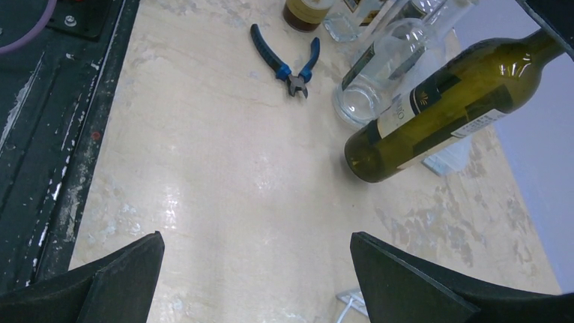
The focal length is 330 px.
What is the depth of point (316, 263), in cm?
39.0
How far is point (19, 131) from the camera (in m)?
0.34
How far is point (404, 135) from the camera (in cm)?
36.0
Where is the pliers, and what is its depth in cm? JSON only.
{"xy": [294, 82], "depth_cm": 49.4}
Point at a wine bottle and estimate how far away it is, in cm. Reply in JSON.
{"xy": [484, 84], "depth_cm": 29.1}
